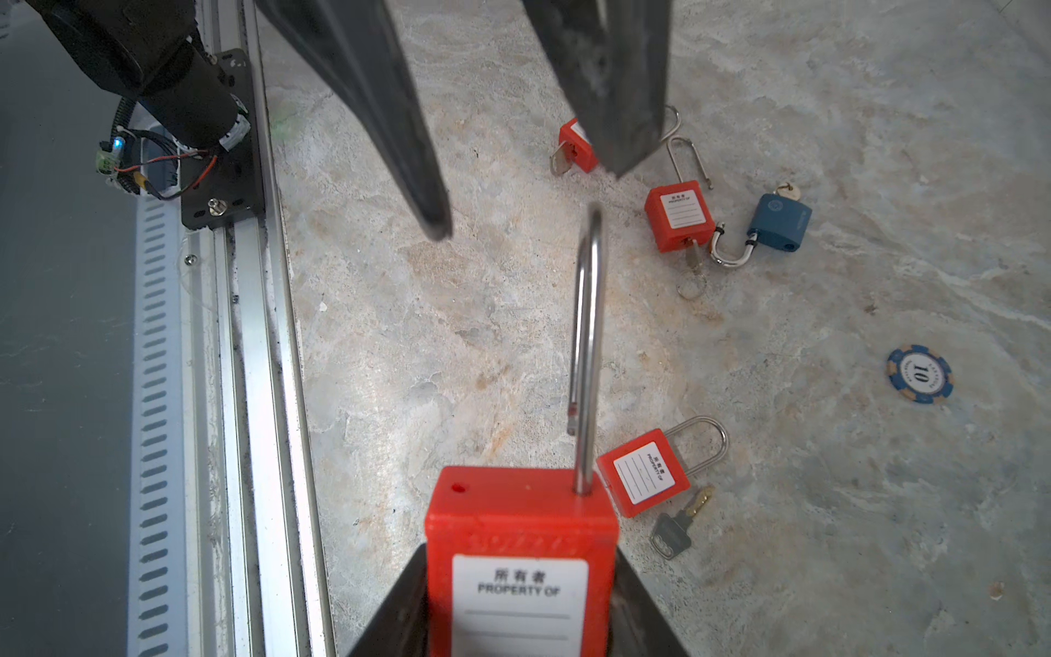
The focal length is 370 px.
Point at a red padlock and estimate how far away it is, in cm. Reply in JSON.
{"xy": [644, 473], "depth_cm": 23.7}
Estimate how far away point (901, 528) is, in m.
0.236
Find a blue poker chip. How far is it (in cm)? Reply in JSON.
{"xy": [917, 370], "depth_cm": 26.0}
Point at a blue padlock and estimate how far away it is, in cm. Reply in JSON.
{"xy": [779, 220], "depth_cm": 28.7}
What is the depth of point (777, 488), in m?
0.248
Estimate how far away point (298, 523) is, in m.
0.262
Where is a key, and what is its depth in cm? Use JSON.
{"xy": [669, 539], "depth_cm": 24.1}
